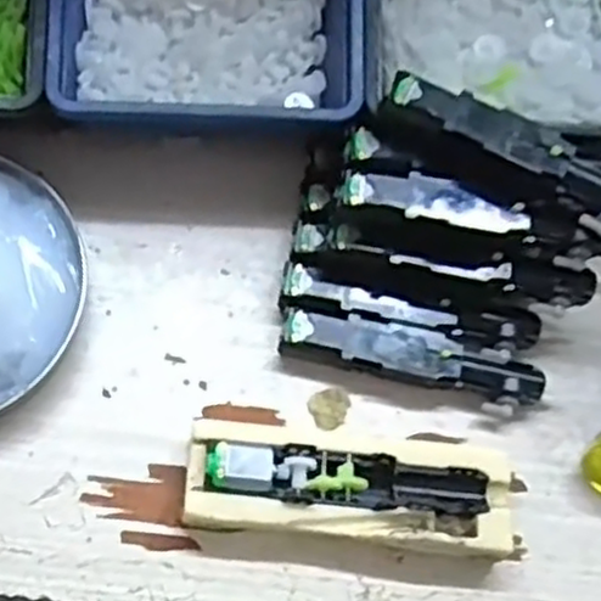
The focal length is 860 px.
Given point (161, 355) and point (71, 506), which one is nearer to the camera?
point (71, 506)

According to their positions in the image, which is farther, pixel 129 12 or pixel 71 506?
pixel 129 12

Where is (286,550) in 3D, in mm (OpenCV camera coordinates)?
(-6, 111, 378)

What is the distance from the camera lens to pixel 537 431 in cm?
42.1

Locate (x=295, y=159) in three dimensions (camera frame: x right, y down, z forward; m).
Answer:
(-0.004, -0.070, 0.450)

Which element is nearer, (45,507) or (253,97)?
(45,507)

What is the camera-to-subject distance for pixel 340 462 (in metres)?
0.37

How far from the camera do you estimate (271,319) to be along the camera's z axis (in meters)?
0.42

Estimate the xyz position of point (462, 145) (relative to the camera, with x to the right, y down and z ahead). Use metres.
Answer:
(0.067, -0.065, 0.393)

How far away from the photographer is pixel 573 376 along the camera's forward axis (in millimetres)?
435

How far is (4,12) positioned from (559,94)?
0.28 metres

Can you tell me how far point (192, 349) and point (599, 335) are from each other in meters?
0.20

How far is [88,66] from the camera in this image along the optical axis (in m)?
0.42

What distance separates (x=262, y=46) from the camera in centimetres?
44.0

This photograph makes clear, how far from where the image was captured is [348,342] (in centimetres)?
40.1

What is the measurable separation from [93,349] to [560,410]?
0.728ft

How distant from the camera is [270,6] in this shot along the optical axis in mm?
447

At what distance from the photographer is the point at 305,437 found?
1.308ft

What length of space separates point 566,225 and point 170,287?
17.8cm

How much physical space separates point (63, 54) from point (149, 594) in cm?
25.0
